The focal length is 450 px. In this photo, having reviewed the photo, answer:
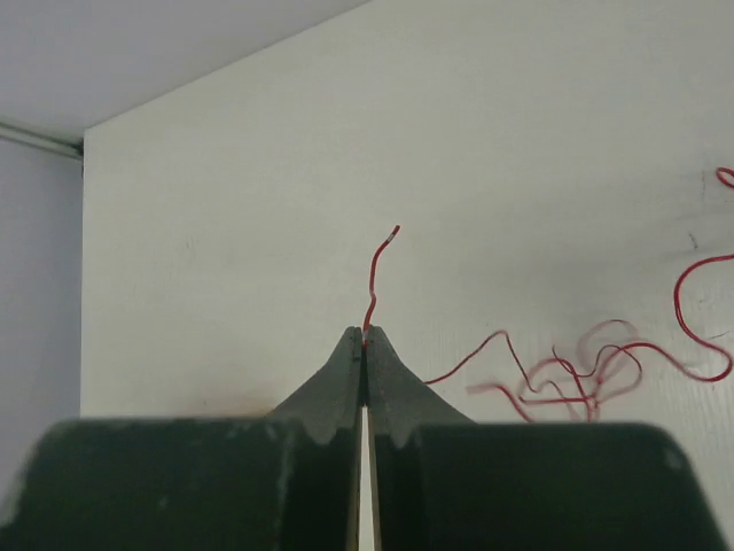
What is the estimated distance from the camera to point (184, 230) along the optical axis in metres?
0.60

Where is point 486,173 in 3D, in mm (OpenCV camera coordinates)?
(106, -96, 399)

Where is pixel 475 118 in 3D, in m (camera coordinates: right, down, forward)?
(0.098, -0.149, 0.408)

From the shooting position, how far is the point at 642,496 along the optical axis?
0.098 feet

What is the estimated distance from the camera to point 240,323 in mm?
539

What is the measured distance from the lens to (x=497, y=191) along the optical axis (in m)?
0.39

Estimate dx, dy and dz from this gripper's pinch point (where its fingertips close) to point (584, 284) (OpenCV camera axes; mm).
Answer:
(173, -16, 205)

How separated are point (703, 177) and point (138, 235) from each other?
66.9 cm

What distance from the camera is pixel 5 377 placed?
0.68 meters

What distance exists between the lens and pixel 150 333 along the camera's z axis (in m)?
0.62

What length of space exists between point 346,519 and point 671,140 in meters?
0.38

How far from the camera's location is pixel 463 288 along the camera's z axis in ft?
1.32

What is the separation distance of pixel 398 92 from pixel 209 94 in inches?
11.35

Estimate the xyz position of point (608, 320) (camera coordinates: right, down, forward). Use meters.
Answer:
(0.186, 0.030, 0.344)

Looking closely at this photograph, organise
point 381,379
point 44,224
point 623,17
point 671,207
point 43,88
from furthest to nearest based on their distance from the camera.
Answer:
point 44,224 > point 43,88 > point 623,17 > point 671,207 > point 381,379

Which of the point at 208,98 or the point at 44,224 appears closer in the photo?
the point at 208,98

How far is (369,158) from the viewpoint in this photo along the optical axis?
1.511 feet

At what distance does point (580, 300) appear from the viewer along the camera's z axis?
35.5 cm

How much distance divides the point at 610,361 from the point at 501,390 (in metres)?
0.09

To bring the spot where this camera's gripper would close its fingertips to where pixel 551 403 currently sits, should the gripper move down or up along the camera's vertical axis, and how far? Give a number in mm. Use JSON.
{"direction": "down", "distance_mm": 81}

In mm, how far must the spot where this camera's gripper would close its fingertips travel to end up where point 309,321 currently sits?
345

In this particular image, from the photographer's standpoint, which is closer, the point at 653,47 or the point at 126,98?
the point at 653,47

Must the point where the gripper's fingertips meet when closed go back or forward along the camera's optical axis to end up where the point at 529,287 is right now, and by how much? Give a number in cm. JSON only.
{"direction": "forward", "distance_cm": 22.6}

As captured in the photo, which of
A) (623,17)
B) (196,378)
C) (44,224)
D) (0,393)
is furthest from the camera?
(44,224)

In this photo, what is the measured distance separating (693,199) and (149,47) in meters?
0.59

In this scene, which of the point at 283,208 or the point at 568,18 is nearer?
the point at 568,18
